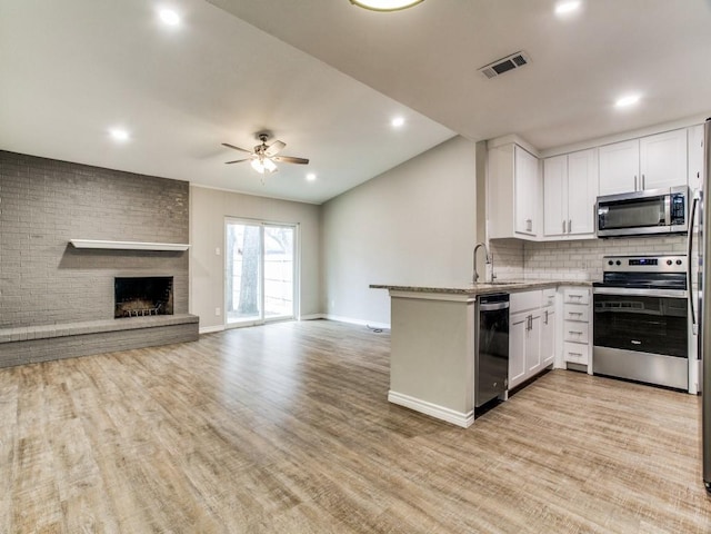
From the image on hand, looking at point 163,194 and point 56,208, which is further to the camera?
point 163,194

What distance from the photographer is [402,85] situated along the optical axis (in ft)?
9.11

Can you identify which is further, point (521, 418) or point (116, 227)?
point (116, 227)

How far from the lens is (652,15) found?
6.63ft

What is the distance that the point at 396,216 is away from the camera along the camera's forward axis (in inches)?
250

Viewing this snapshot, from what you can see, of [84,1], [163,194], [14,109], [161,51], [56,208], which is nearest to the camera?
[84,1]

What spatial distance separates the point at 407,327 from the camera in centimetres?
287

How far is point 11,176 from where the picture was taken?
4.59m

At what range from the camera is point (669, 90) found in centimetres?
289

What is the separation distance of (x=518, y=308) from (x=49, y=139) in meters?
5.63

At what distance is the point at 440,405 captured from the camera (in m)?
2.65

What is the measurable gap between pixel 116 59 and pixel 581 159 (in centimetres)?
474

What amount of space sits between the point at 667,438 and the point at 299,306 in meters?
6.27

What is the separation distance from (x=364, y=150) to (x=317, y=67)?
2.20 meters

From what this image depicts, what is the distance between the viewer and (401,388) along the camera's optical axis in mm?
2908

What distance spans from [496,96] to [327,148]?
8.93 ft

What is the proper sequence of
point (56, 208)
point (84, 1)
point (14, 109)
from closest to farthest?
1. point (84, 1)
2. point (14, 109)
3. point (56, 208)

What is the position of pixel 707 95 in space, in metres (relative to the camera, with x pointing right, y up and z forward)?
(2.95, 1.44, 2.95)

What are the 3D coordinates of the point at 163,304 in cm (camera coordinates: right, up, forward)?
(-320, -62, 587)

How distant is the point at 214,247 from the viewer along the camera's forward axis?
638cm

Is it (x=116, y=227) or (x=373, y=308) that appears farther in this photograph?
(x=373, y=308)

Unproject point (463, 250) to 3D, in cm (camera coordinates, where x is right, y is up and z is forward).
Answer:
(163, 24, 529)

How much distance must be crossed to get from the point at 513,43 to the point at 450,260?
11.5 ft
